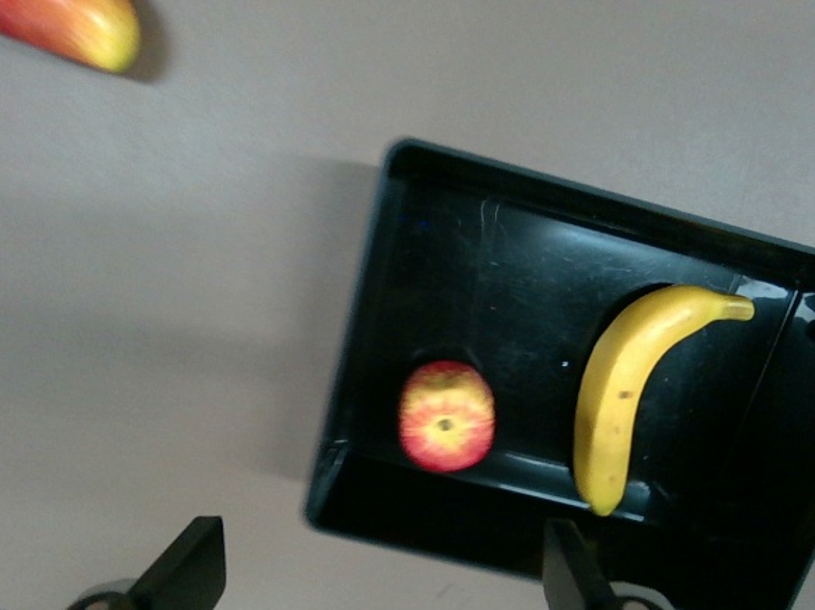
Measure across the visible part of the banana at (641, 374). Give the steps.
True size ≈ 15.8 cm
Edges: (573, 470), (703, 288)
Size in pixels = √((703 − 573)² + (470 − 288)²) = 224 px
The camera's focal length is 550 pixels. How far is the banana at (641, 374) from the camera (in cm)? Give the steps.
Distance from the camera = focal length × true size ÷ size in pixels = 550 × 15.8 ÷ 224 = 38.8 cm
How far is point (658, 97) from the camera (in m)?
0.37
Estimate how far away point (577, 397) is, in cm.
41.9
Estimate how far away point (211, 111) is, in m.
0.37
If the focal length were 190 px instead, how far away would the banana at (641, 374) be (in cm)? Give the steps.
Distance from the camera = focal length × true size ÷ size in pixels = 190 × 15.8 ÷ 224 = 13.4 cm
